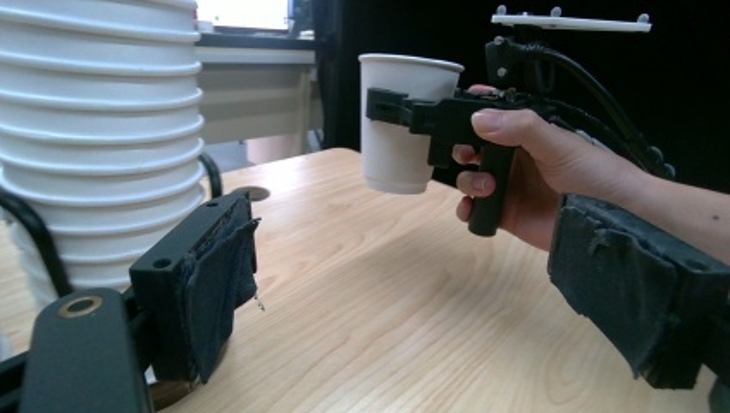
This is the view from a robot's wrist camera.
Please compare the surface at (522, 346) and the surface at (262, 85) and say which is nearer to the camera.
the surface at (522, 346)
Please compare the surface at (164, 171) and the surface at (672, 350) and say which is nearer to the camera.
the surface at (672, 350)
Please compare the surface at (648, 260) and the surface at (500, 150) and say which is nearer to the camera.
the surface at (648, 260)
What's the range from the camera to the surface at (217, 314)?
0.076 metres
how far between the surface at (672, 350) and the surface at (500, 150)
0.227 metres
The surface at (217, 314) from the surface at (164, 171), distance?
0.123 metres
